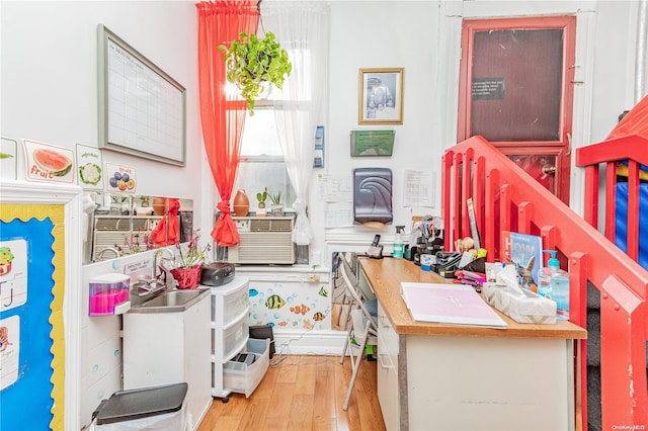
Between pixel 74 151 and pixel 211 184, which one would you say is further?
pixel 211 184

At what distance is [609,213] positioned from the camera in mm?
1352

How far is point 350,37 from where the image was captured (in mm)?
2295

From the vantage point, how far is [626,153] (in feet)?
4.14

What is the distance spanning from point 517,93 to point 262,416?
289 centimetres

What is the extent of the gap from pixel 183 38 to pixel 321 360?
269 centimetres

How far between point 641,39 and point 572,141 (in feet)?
2.66

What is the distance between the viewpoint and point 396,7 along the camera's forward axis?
89.0 inches

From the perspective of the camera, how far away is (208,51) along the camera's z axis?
2.28 metres

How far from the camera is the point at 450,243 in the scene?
6.75 ft

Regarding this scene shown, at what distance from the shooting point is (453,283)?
4.62ft

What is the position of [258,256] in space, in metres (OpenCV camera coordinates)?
(-0.54, 0.34, 2.33)

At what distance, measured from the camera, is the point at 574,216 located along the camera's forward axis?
1.12 meters

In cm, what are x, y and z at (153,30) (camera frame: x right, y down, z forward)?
(-107, -116, 177)

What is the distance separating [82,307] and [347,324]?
1672mm

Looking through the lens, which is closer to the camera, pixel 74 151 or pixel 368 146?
pixel 74 151

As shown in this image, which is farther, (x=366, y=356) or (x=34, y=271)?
(x=366, y=356)

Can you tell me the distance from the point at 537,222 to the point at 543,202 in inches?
3.5

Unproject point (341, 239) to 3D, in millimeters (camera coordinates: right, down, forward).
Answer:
(147, 198, 2348)

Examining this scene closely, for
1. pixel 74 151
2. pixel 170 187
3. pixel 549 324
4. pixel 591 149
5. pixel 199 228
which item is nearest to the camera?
pixel 549 324

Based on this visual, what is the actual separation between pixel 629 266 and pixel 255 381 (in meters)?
1.95

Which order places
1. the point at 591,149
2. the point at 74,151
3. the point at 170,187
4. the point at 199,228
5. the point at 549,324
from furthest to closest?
the point at 199,228 → the point at 170,187 → the point at 591,149 → the point at 74,151 → the point at 549,324

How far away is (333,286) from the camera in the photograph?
94.1 inches
